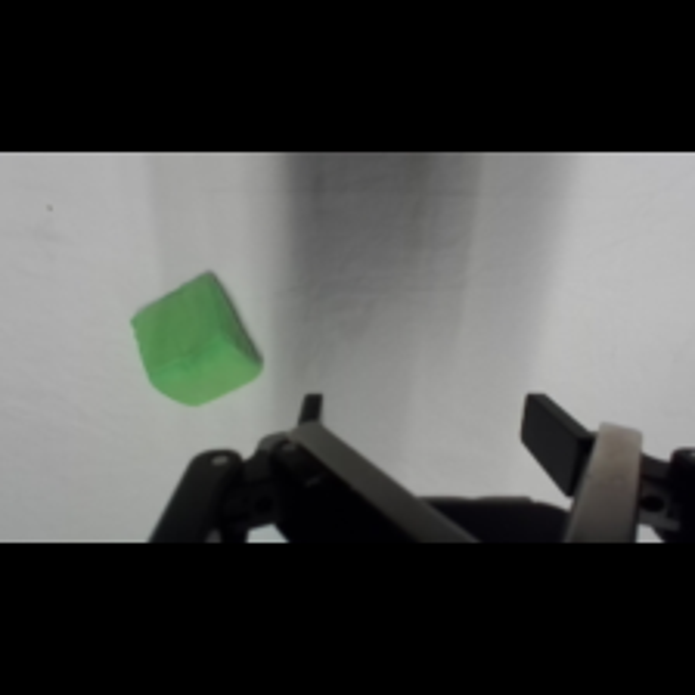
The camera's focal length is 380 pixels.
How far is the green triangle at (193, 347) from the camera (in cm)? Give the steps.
True span ≈ 9.3 cm
Edges: (166, 297), (220, 395)
Apparent span = √((220 - 166)² + (395 - 297)²) = 112 px
Depth = focal length × true span / apparent span = 380 × 9.3 / 112 = 31.6 cm
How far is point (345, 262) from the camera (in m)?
0.329
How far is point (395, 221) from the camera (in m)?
0.321
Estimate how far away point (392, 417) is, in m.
0.383
